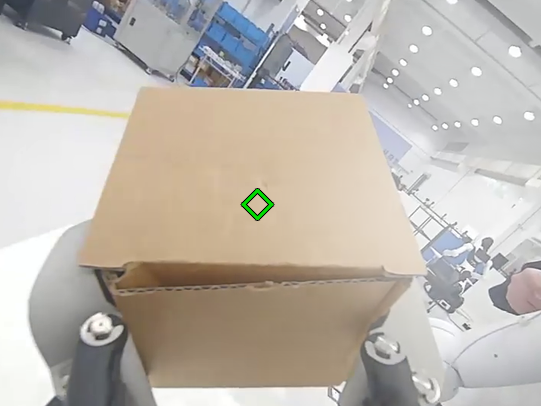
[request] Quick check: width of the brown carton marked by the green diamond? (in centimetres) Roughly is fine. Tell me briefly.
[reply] Something like 8 centimeters.
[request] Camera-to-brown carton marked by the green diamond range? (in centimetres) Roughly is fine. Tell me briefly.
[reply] Close to 10 centimeters.
